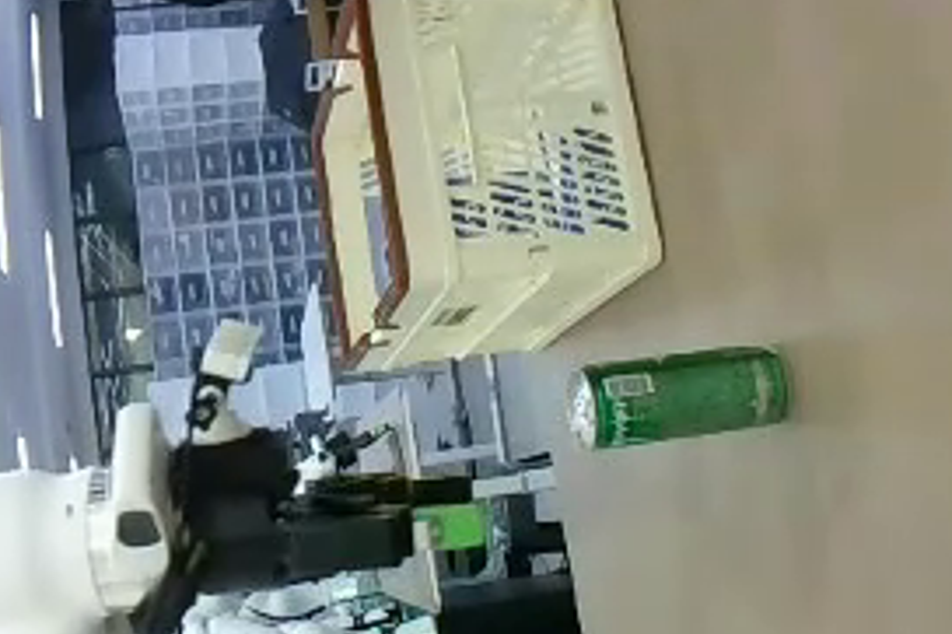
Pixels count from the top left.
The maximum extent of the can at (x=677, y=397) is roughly 140 mm.
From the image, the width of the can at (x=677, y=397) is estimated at 54 mm.
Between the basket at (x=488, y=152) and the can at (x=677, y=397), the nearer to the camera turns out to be the can.
